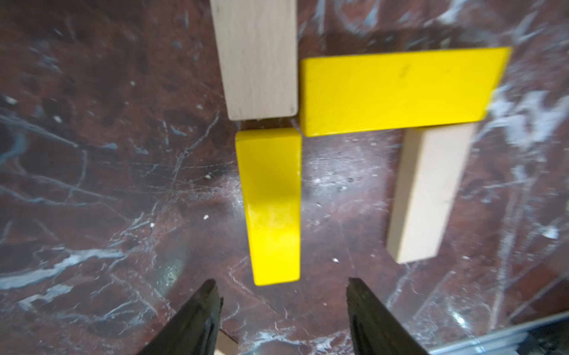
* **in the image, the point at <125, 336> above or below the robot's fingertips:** Below.
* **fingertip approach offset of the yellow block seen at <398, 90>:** 3 centimetres.
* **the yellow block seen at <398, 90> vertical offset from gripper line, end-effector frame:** Up by 8 centimetres.
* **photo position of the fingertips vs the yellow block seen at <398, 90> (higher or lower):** Lower.
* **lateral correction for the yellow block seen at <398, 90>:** Right.
